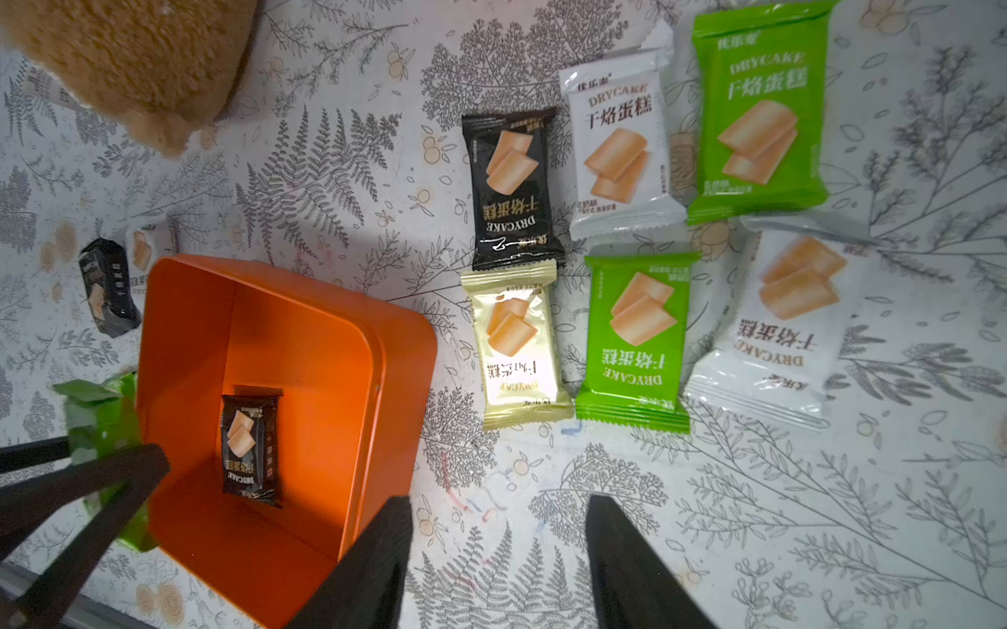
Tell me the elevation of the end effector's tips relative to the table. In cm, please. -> ~11.1 centimetres
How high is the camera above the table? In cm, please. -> ~19.9 centimetres
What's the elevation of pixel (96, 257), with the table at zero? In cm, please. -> ~1.7 centimetres
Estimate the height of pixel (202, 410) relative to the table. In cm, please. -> ~1.8 centimetres
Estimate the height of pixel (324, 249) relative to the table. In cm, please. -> ~0.0 centimetres
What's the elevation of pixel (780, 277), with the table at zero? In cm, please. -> ~1.7 centimetres
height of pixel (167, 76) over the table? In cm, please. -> ~5.5 centimetres
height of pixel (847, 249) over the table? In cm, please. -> ~1.7 centimetres
